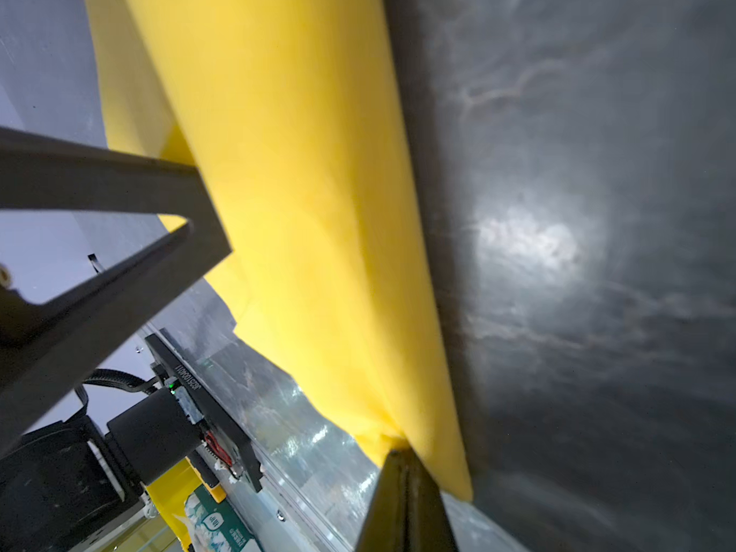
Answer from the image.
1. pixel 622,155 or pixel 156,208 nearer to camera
Pixel 622,155.
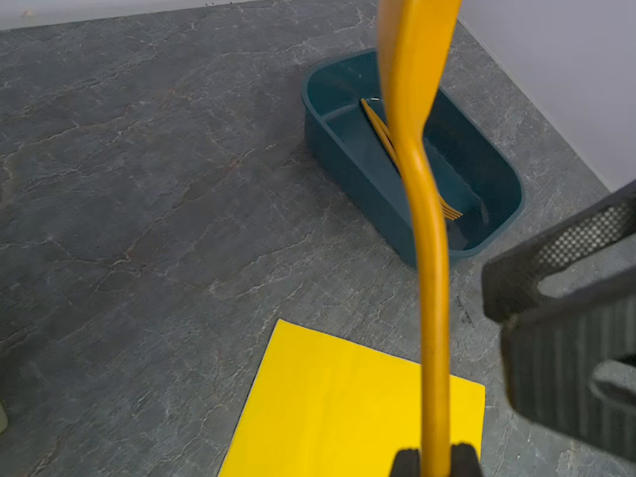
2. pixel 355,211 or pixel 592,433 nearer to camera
Pixel 592,433.
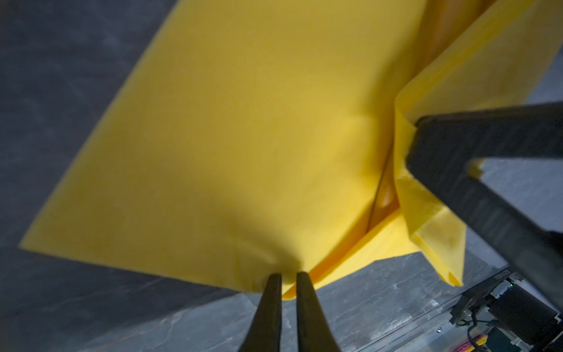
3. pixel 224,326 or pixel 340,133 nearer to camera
Pixel 340,133.
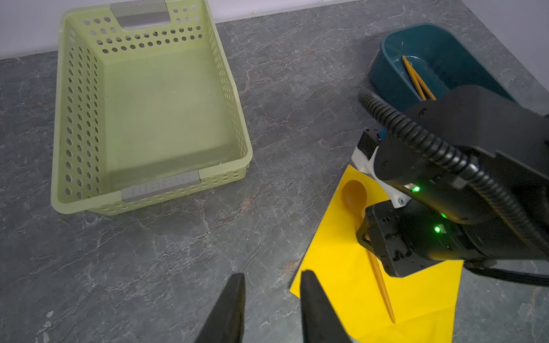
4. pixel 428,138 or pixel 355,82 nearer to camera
Pixel 428,138.
